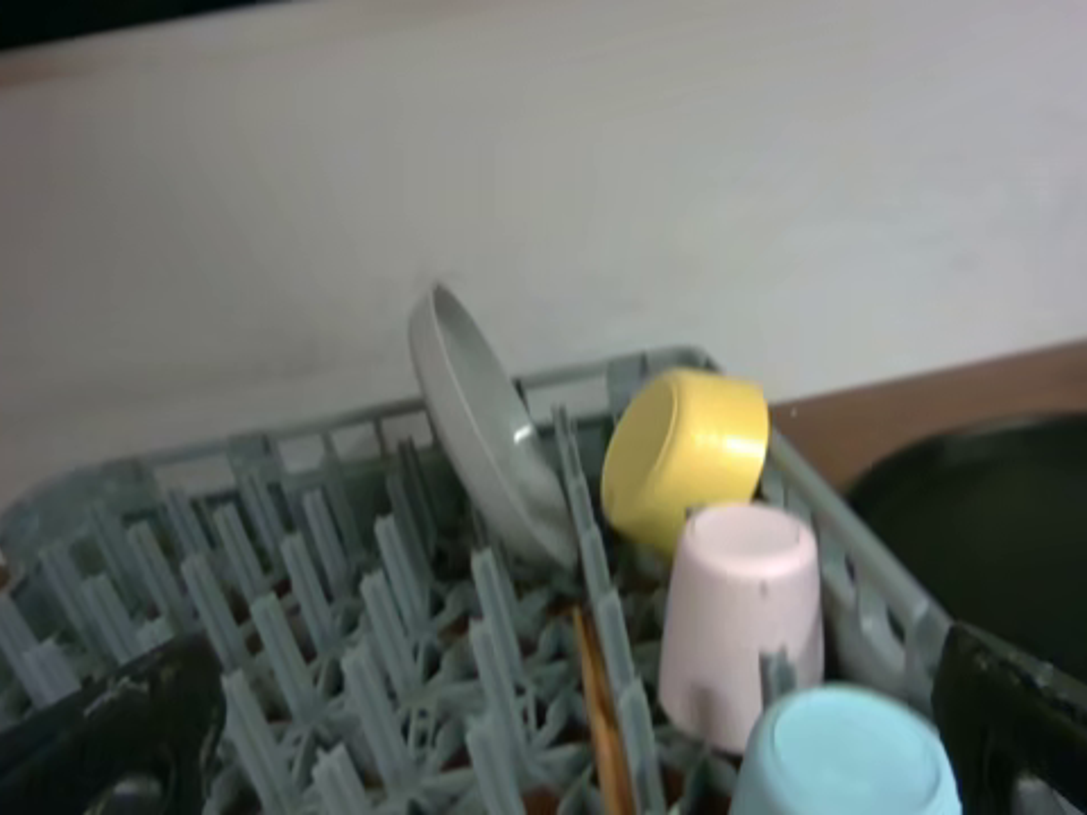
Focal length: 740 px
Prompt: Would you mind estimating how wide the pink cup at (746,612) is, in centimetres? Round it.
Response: Approx. 6 cm

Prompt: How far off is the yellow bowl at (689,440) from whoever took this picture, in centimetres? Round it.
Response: Approx. 38 cm

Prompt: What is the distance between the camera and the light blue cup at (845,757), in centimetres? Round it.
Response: Approx. 20 cm

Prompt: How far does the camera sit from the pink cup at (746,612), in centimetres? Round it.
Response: Approx. 29 cm

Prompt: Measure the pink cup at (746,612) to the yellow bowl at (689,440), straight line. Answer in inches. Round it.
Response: Approx. 5 in

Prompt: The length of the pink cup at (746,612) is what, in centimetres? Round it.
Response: Approx. 10 cm

